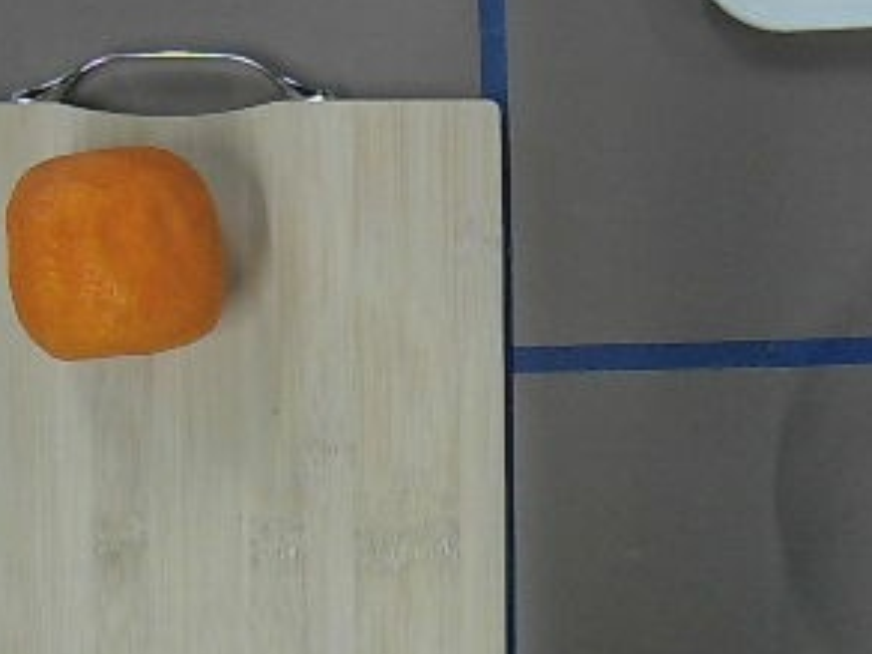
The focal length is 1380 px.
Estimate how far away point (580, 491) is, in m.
0.520
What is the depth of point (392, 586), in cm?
51.1
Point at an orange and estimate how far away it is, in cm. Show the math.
Pixel: (117, 255)
Edge pixels: (10, 261), (222, 243)
Apparent span = √((222 - 10)² + (261 - 243)²) = 213 px
True span ≈ 6.6 cm
Depth = focal length · true span / apparent span = 1380 · 6.6 / 213 = 42.8 cm
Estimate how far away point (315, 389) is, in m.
0.506
